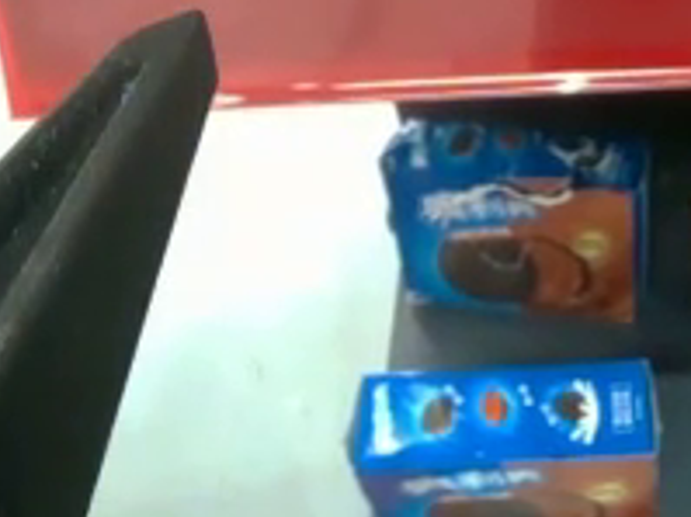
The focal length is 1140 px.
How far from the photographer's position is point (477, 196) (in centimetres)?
54.6

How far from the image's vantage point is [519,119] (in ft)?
1.796

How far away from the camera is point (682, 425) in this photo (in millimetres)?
522

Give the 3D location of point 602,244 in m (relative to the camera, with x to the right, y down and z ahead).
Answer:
(0.126, -0.007, 0.544)

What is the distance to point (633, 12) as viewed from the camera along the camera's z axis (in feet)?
0.733

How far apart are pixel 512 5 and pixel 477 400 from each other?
27.6cm

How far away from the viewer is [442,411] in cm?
48.2

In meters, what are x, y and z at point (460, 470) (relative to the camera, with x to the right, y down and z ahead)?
(0.049, 0.085, 0.473)

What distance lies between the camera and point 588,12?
22.6 cm

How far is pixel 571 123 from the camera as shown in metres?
0.541

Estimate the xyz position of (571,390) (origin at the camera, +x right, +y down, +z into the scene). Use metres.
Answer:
(0.095, 0.055, 0.473)

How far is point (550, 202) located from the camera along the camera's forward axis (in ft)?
1.752

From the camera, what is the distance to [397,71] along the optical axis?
0.243 metres
